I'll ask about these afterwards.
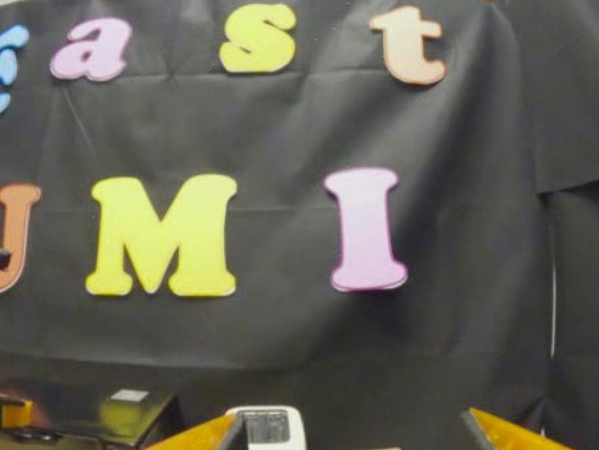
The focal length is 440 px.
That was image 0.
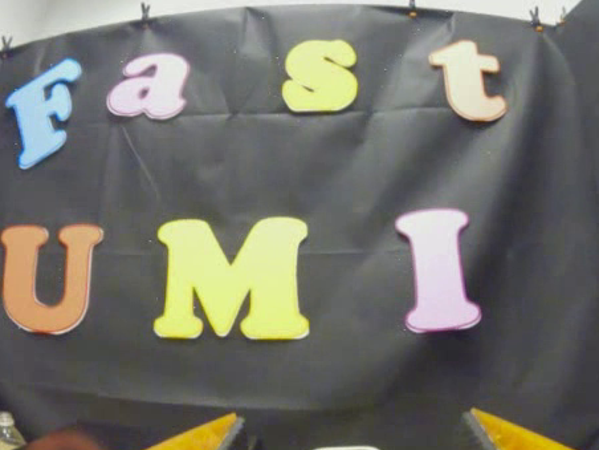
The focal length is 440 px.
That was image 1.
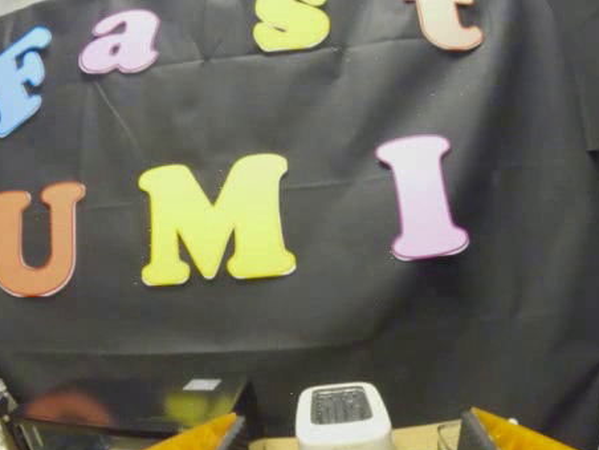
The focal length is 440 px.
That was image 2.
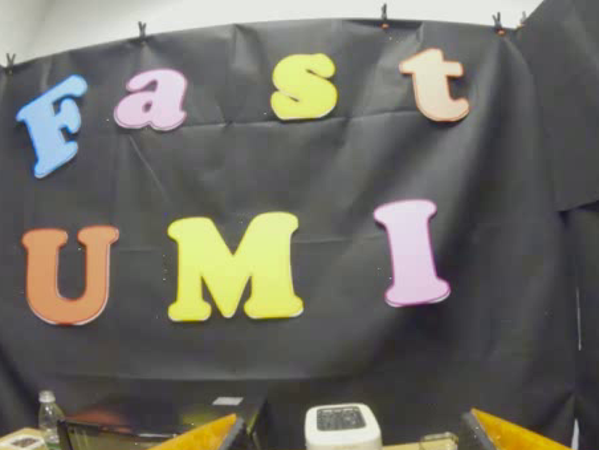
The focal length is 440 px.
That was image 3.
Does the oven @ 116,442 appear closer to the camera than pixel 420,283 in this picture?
yes

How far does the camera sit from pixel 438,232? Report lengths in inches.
approx. 41.8 inches

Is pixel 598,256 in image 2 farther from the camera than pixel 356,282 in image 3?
no

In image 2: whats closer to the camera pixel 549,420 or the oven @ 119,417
the oven @ 119,417

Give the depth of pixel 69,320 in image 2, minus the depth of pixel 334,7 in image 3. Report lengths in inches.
-16.2 inches

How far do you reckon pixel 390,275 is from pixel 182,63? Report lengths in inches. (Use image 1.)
approx. 33.6 inches

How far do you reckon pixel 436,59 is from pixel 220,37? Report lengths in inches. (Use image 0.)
approx. 22.5 inches

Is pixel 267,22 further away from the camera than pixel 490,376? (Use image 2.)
yes

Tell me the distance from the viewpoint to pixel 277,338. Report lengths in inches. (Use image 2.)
approx. 35.1 inches

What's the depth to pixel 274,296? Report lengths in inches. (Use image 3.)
approx. 42.3 inches

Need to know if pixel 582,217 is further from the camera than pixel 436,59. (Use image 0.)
no

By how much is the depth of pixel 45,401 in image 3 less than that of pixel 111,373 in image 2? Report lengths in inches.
9.9 inches

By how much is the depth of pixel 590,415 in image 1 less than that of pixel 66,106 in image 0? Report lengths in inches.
9.3 inches

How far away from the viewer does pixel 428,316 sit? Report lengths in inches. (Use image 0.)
approx. 35.5 inches

